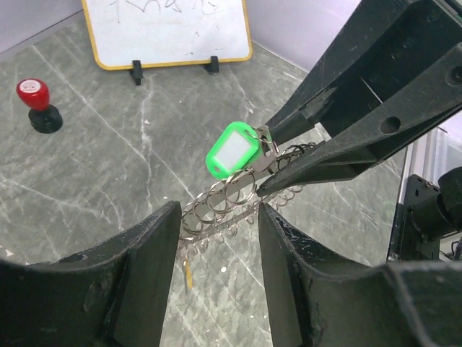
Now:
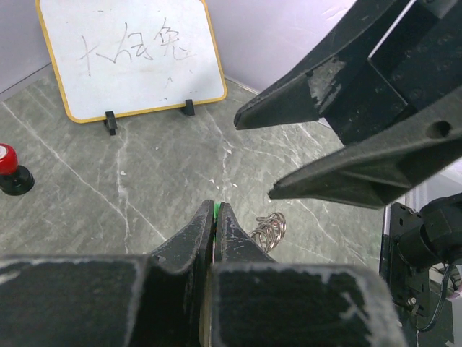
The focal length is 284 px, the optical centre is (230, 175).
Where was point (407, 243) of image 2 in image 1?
[421, 211]
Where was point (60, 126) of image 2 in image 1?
[87, 73]
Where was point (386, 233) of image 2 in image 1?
[401, 202]
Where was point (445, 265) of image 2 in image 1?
[458, 236]
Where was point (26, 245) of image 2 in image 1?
[55, 179]
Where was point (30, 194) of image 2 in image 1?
[59, 134]
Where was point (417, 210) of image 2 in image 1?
[434, 182]
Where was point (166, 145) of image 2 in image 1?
[189, 99]
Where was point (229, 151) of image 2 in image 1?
[251, 111]
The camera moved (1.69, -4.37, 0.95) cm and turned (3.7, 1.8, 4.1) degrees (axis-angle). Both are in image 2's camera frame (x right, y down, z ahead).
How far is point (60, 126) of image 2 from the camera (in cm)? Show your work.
Match in image 1: (87, 73)
Lens distortion: small
With the camera's turn undone = (87, 73) rotated by (-3.7, -1.8, -4.1) degrees = (72, 102)
Parallax in y = 102 - 126 = -24 px
Pixels from centre = 102 - 175 = -73 px
Depth = (focal length * move down - pixels from centre * move ahead) / parallax = (284 * (-4.37) - (-73) * 0.95) / (-24) = (-1241.08 - (-69.35)) / (-24) = -1171.73 / (-24) = 48.8 cm
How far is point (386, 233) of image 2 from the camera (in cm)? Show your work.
Match in image 1: (401, 202)
Lens distortion: small
With the camera's turn undone = (401, 202) rotated by (-3.7, -1.8, -4.1) degrees = (392, 208)
Parallax in y = 208 - 233 = -25 px
Pixels from centre = 208 - 175 = 33 px
Depth = (focal length * move down - pixels from centre * move ahead) / parallax = (284 * (-4.37) - 33 * 0.95) / (-25) = (-1241.08 - 31.35) / (-25) = -1272.43 / (-25) = 50.9 cm
